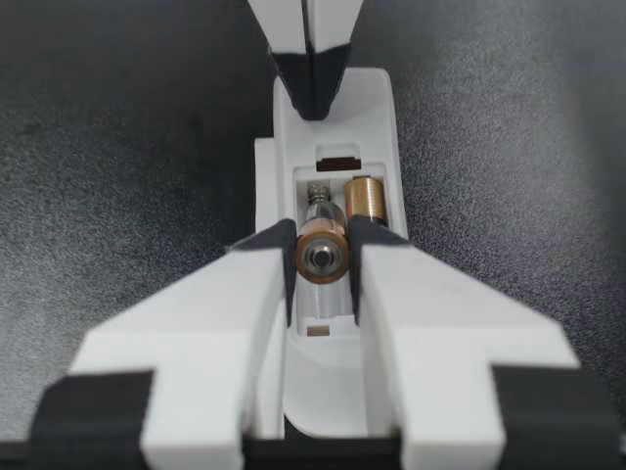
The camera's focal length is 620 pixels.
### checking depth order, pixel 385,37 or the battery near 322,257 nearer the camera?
The battery near 322,257 is in front.

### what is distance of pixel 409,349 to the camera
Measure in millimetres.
I'd say 66 millimetres.

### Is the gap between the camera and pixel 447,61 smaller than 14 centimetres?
No.

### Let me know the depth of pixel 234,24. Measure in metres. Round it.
Estimated at 0.28 metres.

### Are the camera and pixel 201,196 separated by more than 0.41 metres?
No.

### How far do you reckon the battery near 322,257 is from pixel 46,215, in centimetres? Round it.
Approximately 16 centimetres.

